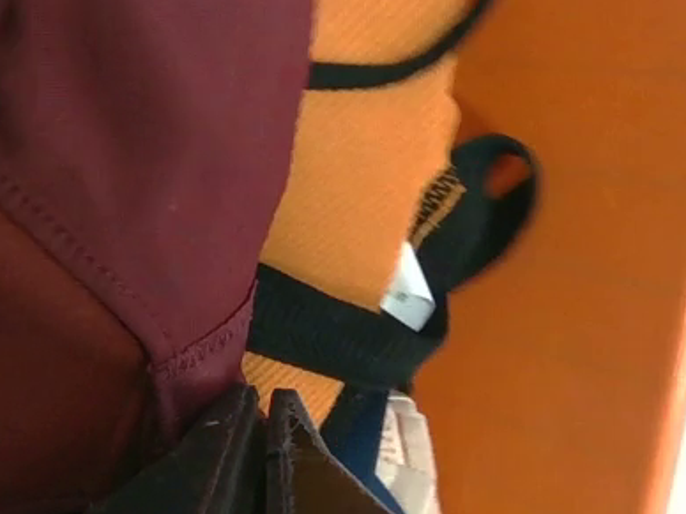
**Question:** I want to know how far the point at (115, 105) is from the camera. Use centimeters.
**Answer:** 10.3cm

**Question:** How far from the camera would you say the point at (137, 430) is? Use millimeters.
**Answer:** 118mm

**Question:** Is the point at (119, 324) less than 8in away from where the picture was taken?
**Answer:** Yes

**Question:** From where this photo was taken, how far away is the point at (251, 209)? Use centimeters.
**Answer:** 12.6cm

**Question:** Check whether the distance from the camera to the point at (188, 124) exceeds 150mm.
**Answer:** No

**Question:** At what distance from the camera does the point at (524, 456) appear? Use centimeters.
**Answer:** 22.8cm

